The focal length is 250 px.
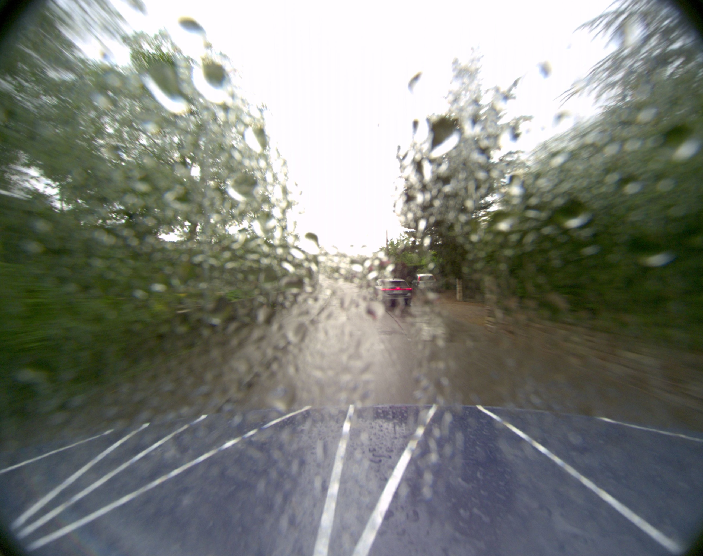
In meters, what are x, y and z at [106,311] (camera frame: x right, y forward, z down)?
(-3.99, 4.01, 0.49)

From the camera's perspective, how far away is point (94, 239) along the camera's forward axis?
551 cm

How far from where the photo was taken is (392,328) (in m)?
8.35

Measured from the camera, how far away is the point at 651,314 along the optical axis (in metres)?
2.90

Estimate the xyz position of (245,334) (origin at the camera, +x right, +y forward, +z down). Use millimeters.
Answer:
(-3089, 7110, 1538)

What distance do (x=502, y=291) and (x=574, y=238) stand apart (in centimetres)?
257

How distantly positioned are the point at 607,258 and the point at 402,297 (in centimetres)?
978

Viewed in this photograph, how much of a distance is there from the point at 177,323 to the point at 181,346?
1.52 feet

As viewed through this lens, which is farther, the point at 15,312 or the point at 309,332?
the point at 309,332

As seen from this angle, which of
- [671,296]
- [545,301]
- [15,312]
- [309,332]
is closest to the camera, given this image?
[15,312]

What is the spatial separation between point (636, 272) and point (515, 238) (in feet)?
6.32

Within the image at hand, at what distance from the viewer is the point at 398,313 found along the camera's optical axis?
11.6 m

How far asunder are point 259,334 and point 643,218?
25.1 feet

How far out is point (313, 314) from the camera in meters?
10.9

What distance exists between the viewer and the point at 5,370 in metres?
2.37

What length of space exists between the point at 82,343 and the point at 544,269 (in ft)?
23.4

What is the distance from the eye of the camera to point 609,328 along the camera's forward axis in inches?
135

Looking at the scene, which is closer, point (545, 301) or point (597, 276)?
point (597, 276)

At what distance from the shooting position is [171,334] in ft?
14.8

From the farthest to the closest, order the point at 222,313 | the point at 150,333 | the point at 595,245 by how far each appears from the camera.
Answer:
the point at 222,313
the point at 150,333
the point at 595,245

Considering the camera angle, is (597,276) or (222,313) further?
(222,313)

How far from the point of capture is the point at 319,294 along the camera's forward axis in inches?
895

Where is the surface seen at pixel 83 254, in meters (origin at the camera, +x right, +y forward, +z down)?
(-6.08, 5.57, -0.60)
